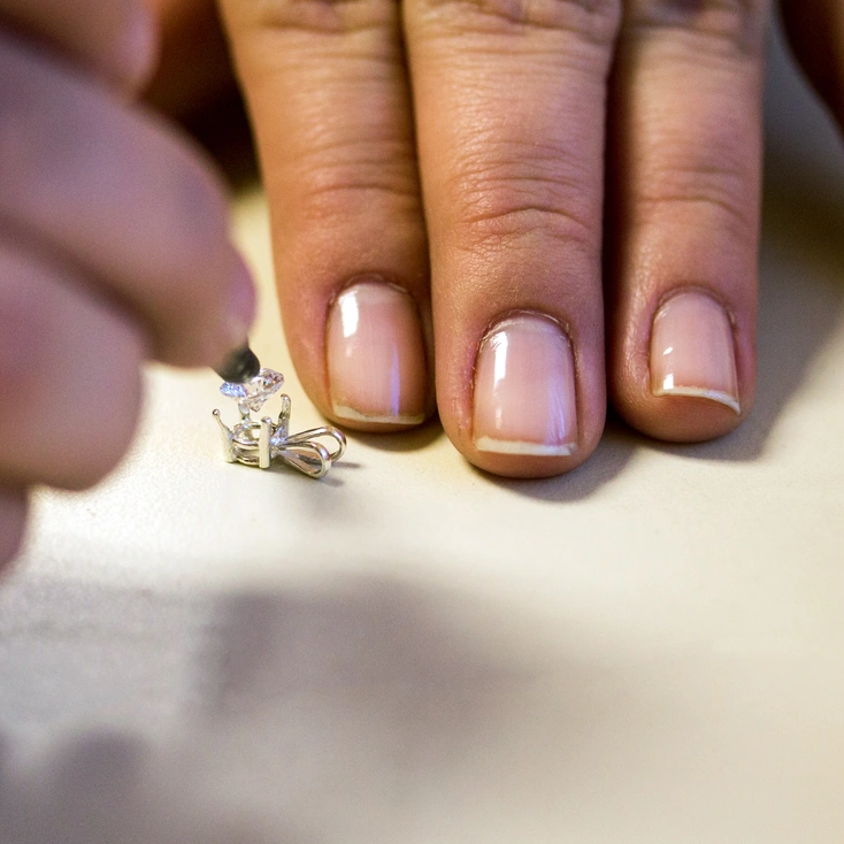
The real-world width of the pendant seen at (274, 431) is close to 0.007 meters.
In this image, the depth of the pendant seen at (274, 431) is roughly 0.143 meters.
